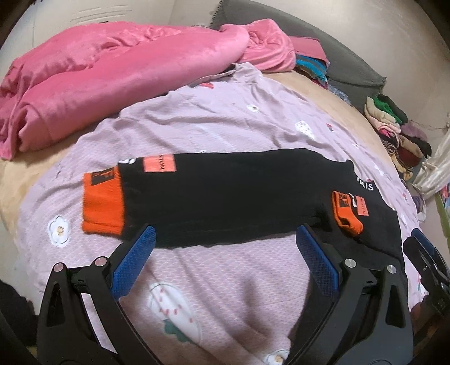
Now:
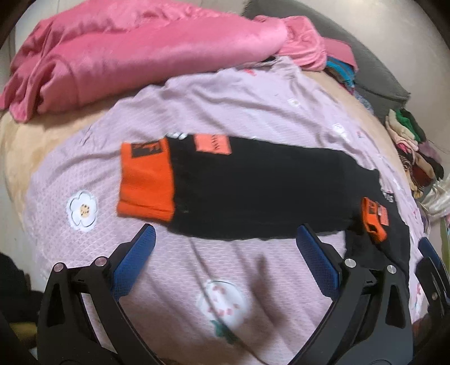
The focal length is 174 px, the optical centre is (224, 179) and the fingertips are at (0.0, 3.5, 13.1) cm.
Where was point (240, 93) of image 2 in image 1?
[192, 109]
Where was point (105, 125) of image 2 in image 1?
[71, 159]
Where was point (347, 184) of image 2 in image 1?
[309, 180]
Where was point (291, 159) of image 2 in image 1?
[242, 165]
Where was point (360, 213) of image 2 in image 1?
[327, 209]
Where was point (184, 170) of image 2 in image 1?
[134, 190]
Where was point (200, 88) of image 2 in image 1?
[151, 112]
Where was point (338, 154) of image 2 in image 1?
[298, 152]
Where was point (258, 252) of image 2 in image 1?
[199, 258]
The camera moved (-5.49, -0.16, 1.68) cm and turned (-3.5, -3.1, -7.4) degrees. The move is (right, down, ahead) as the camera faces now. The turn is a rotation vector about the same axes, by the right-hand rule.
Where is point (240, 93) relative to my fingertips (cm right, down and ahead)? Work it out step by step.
Match in image 1: (192, 109)
Lens distortion: too large to triangulate
Depth by eye ~ 28.3 cm
Right of the camera ~ 2.8 cm
Down from the camera ~ -15.4 cm
Offset = (right, down, depth) - fingertips = (2.8, -15.4, 28.3) - (0.0, 3.5, 13.1) = (2.8, -18.9, 15.2) cm
Would closing now pinch that exact spot? no
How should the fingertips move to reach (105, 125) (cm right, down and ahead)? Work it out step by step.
Match in image 1: (71, 159)
Lens distortion: too large to triangulate
Depth by eye ~ 15.1 cm
Right of the camera ~ -13.1 cm
Down from the camera ~ -5.9 cm
Offset = (right, down, depth) - fingertips = (-13.1, -5.9, 15.1) - (0.0, 3.5, 13.1) = (-13.1, -9.4, 2.0) cm
Would closing now pinch that exact spot? no
